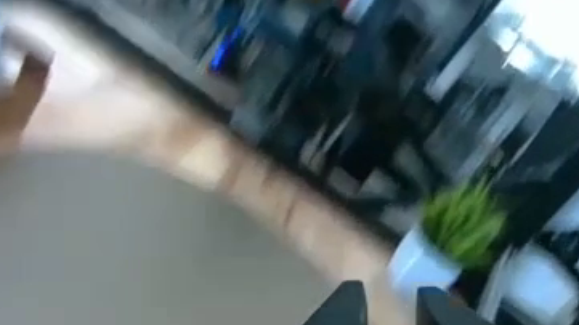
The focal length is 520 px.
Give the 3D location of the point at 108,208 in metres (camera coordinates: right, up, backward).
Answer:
(-0.110, -0.030, -0.333)

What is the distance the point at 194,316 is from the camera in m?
0.301

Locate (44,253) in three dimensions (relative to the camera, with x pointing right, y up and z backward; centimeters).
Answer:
(-12.4, -4.7, -27.7)

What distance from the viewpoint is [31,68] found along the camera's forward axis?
0.400 metres

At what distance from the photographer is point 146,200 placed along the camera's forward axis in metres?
0.364

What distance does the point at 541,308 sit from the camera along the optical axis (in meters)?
0.975

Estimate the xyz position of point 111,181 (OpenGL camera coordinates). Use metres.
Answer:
(-0.116, -0.014, -0.358)

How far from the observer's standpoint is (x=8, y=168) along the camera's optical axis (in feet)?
1.025

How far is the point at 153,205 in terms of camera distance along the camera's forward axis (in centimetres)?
36.2

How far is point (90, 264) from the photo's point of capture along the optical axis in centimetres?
28.7

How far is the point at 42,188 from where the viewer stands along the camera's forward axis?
0.316 meters

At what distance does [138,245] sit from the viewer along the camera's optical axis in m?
0.322

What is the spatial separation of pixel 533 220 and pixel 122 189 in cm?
69.8
